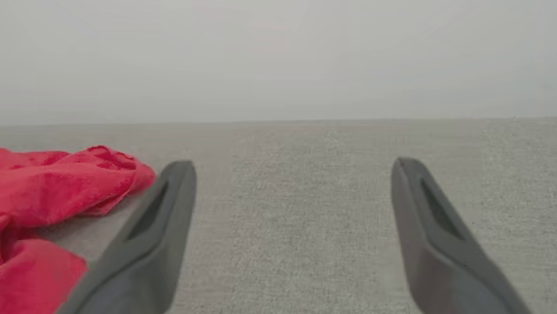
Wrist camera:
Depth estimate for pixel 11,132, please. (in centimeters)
Its depth is about 51.3 centimeters.
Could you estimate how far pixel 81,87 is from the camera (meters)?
0.640 meters or so.
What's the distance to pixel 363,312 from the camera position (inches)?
Its depth is about 10.2 inches.
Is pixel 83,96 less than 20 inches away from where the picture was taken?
Nope.
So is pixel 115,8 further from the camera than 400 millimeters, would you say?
Yep.
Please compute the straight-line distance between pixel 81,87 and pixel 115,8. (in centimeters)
Best guess: 13.3 centimeters.
